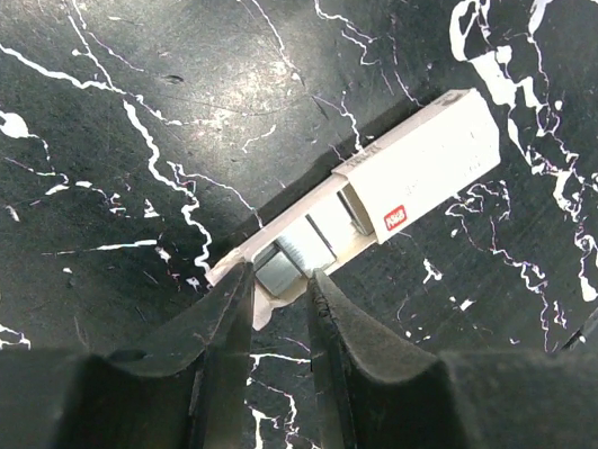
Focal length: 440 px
What is the direct line distance between the spot at 23,140 and the staples near 382,188?
A. 2.3 centimeters
B. 1.0 centimeters
C. 4.9 centimeters
D. 10.5 centimeters
=> D
If I'm looking through this camera, how far away is the staples near 382,188?
A. 8.1 centimeters
B. 4.4 centimeters
C. 2.5 centimeters
D. 14.6 centimeters
=> D
What's the length of the vector from the spot at 387,155 to the spot at 367,252?
A. 7.8 centimeters
B. 4.6 centimeters
C. 13.4 centimeters
=> B
I want to know how far the spot at 462,53 is from the camera.
A. 16.2 centimeters
B. 7.4 centimeters
=> A
What's farther from the viewpoint: the spot at 23,140 or the spot at 309,176?
A. the spot at 23,140
B. the spot at 309,176
=> B
depth of the spot at 367,252 relative to the spot at 62,355, how much more
A. 14.3 centimeters
B. 9.6 centimeters
=> A
